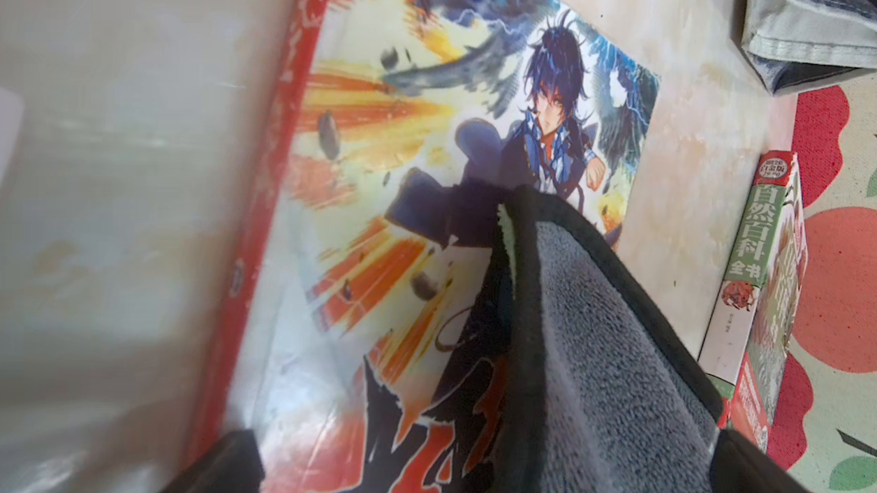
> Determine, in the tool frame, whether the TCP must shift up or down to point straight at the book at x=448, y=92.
Shift up.
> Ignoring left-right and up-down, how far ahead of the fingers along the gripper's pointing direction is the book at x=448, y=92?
Around 6.1 cm forward.
